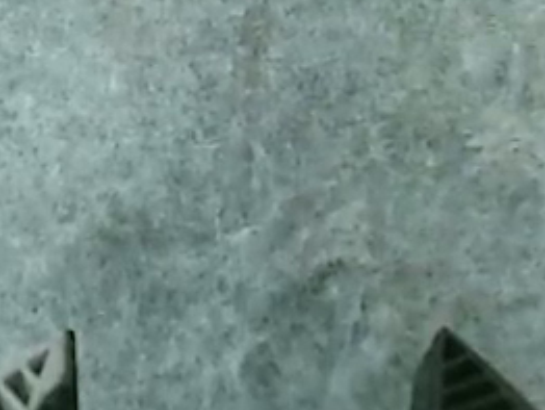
Looking through the camera, point x=394, y=217 is about 16.2 cm away.
The depth of point x=471, y=30 is 16.6 cm.
Measured from the camera, point x=387, y=55 is 16.5 cm away.
